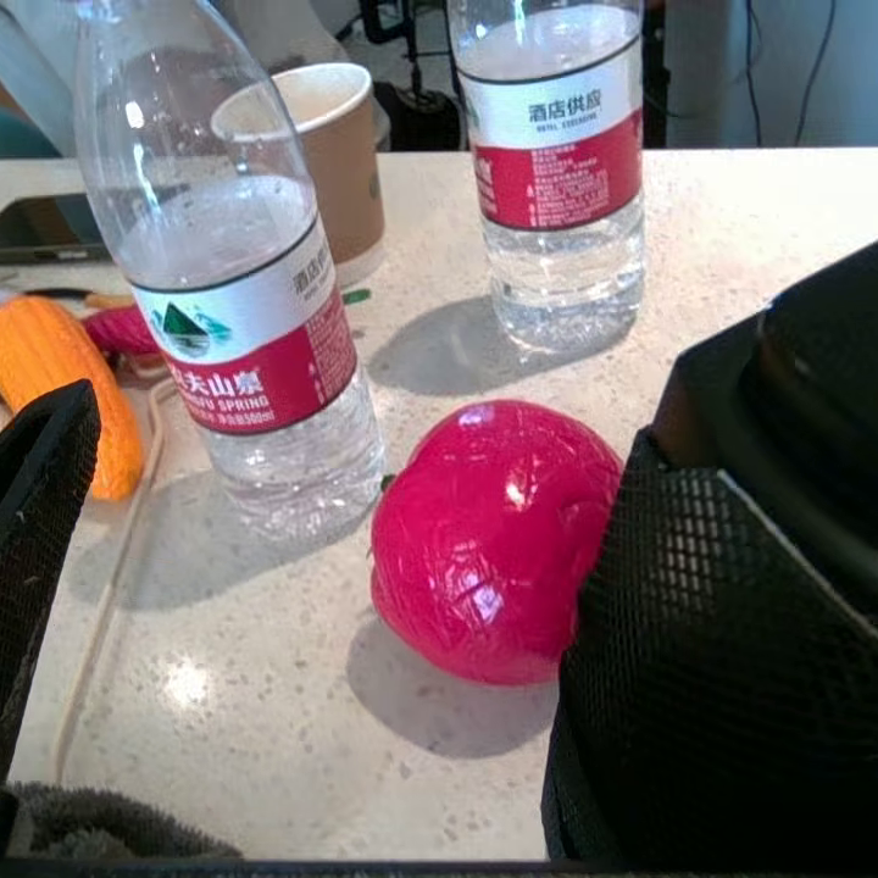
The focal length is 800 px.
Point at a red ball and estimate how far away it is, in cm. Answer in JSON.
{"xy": [493, 535], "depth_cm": 20.2}
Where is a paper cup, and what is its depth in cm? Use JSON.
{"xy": [332, 145], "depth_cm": 37.0}
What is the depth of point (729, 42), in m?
1.393
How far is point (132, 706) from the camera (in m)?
0.268
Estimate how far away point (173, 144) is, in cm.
20.5
